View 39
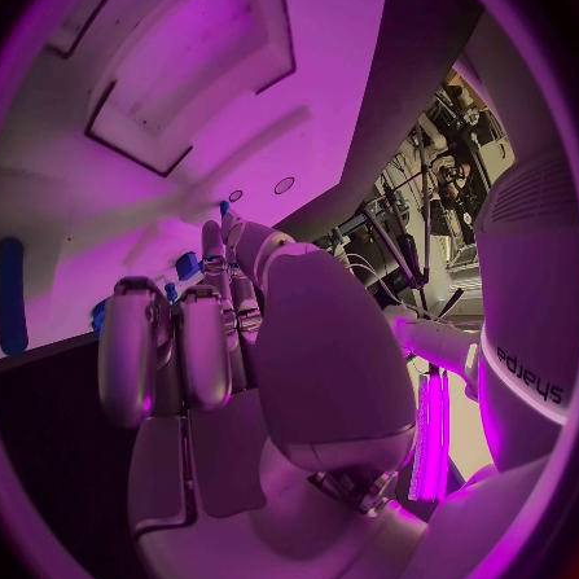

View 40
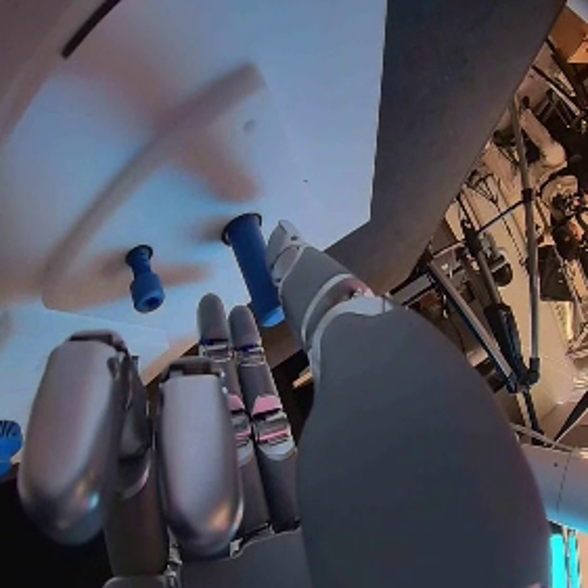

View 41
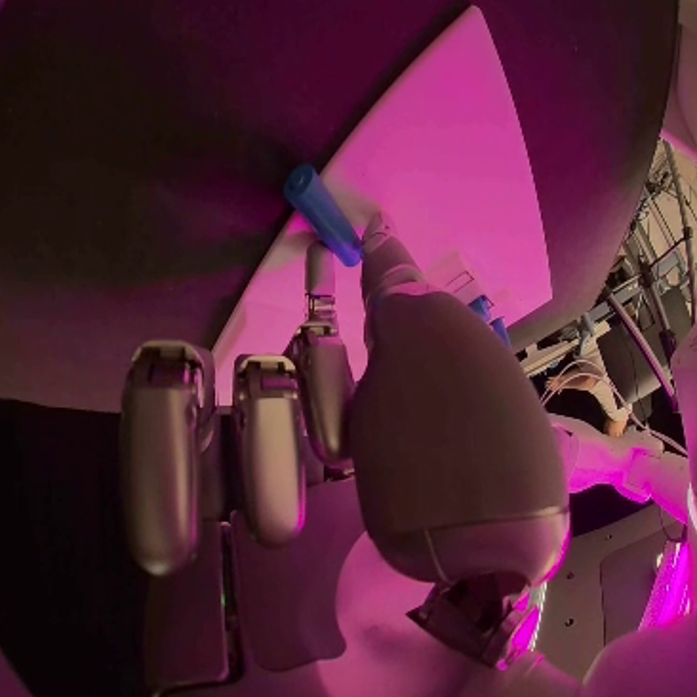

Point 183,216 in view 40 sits 11 cm from the camera.
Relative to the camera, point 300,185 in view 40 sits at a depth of 15 cm.
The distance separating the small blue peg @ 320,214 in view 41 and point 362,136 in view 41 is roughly 3 cm.
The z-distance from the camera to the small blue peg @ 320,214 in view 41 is 11 cm.
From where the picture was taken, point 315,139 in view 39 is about 12 cm away.
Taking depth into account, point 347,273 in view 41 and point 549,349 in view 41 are 181 cm apart.
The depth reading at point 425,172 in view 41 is 11 cm.
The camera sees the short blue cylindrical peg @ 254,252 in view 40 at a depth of 13 cm.
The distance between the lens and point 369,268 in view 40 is 37 cm.
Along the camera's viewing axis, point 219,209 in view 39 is 13 cm out.
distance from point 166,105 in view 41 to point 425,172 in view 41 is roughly 11 cm
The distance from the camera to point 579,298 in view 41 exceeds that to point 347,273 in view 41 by 23 cm.
